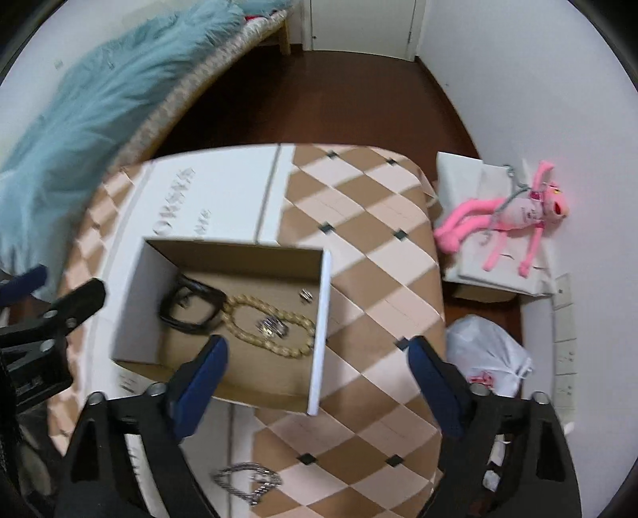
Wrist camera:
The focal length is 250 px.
what is distance of the pink plush toy at 514,215 to the camera
A. 14.2 centimeters
B. 21.4 centimeters
C. 48.6 centimeters
D. 32.3 centimeters
C
Along the viewing direction, how far away is the checked table cover at 379,259?
A. 51.2 centimeters
B. 104.6 centimeters
C. 213.7 centimeters
D. 25.1 centimeters
D
How far from the camera would you say the white plastic bag at 487,355 is?
A. 209.0 centimeters
B. 99.9 centimeters
C. 22.8 centimeters
D. 47.7 centimeters
D
distance from camera to the surface at 324,328?
A. 4.2 centimeters
B. 30.7 centimeters
C. 8.1 centimeters
D. 15.8 centimeters
D
